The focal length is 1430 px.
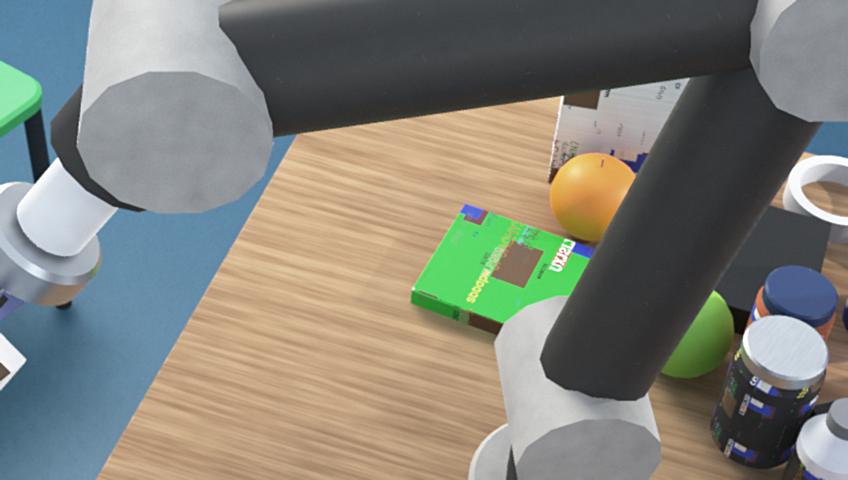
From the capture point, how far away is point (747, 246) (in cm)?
129.8

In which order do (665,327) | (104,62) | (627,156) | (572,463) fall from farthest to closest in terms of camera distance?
1. (627,156)
2. (572,463)
3. (665,327)
4. (104,62)

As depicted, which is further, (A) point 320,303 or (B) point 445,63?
(A) point 320,303

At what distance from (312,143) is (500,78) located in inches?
25.89

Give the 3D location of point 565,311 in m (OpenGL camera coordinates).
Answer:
(0.095, -0.048, -0.964)

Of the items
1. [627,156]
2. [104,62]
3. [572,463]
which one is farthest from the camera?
[627,156]

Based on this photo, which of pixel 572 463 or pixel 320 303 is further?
pixel 320 303

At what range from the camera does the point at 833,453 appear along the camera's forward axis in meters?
1.061

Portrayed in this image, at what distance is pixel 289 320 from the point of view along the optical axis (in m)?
1.239

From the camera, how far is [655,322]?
912mm

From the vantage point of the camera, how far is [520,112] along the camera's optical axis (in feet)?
4.779

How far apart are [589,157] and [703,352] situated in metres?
0.225

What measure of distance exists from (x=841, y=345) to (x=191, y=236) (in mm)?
1493

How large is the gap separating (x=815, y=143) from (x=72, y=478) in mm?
1563

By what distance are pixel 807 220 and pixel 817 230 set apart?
0.014 meters

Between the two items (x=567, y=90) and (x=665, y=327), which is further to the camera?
(x=665, y=327)

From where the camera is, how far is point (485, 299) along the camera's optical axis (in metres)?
1.249

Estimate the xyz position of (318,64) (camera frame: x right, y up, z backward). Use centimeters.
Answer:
(-5.6, 9.3, -75.6)

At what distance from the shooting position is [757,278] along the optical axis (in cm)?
127.0

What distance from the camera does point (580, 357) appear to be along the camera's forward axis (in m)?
0.951

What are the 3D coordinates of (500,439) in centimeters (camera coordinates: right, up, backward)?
(6.0, -15.6, -112.2)

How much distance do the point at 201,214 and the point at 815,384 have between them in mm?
1640

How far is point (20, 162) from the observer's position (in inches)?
103.76
